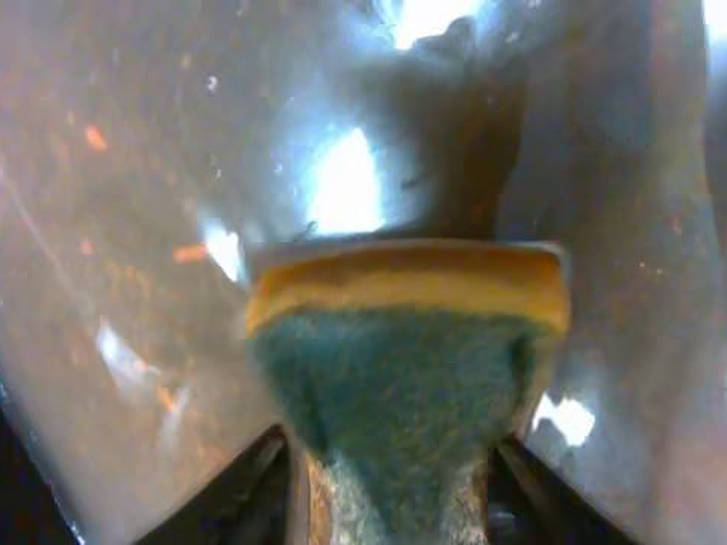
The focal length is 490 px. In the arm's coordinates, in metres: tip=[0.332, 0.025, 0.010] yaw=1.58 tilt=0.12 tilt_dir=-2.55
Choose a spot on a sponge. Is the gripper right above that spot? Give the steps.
Sponge: pixel (406, 364)
Going straight down, the gripper lands at: (385, 451)
Gap right in the picture ~ 0.003 m
Gap up in the picture ~ 0.024 m
Picture right, in the arm's axes = (cos(yaw), sin(yaw)) = (cos(1.58), sin(1.58)) = (-0.009, 1.000)
Picture up, in the arm's axes = (-sin(yaw), cos(yaw)) = (-1.000, -0.009)
Move = gap right * picture right + gap up * picture up = 0.003 * (-0.009, 1.000) + 0.024 * (-1.000, -0.009) = (-0.024, 0.003) m
New position = tip + move = (0.332, 0.025) + (-0.024, 0.003) = (0.308, 0.028) m
Length of the move = sqrt((-0.024)**2 + 0.003**2) = 0.024 m
Lined up (within 0.02 m)? 0.024 >= 0.02, so no
